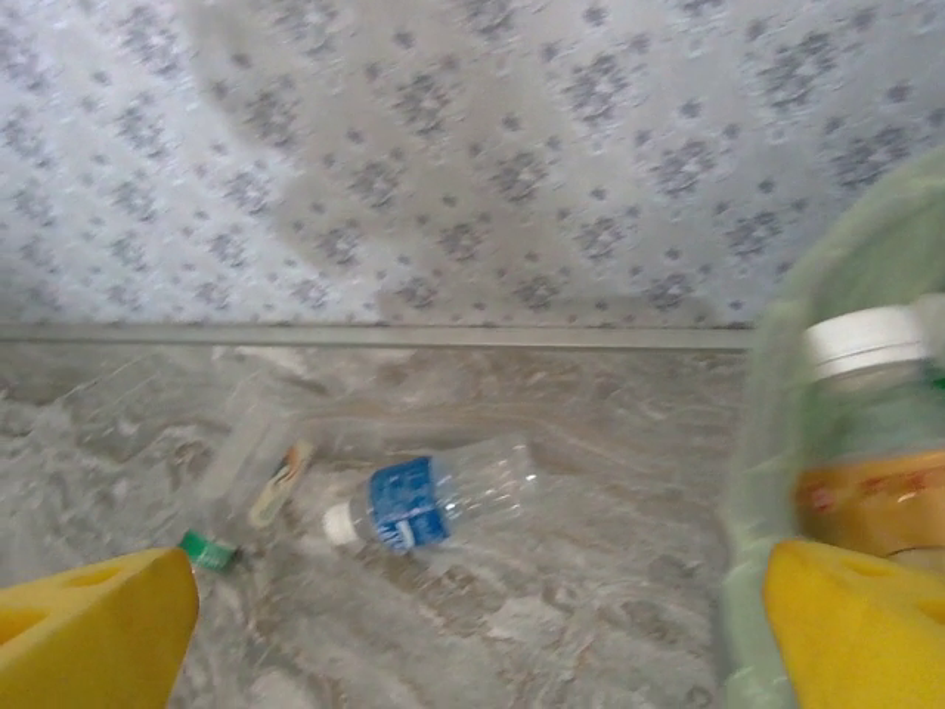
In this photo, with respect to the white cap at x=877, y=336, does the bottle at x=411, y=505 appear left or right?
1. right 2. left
2. left
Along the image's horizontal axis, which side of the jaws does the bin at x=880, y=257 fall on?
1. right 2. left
1. right
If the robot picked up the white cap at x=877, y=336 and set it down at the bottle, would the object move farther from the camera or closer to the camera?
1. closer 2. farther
2. farther
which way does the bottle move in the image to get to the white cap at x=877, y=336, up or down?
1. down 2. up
2. up
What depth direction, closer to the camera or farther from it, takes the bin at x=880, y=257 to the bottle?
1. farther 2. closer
1. farther
